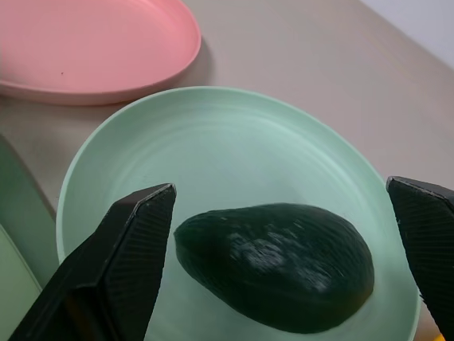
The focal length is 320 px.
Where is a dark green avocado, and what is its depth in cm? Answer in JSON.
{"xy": [279, 266], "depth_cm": 11.6}
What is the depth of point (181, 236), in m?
0.132
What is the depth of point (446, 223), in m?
0.073
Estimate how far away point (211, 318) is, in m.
0.135
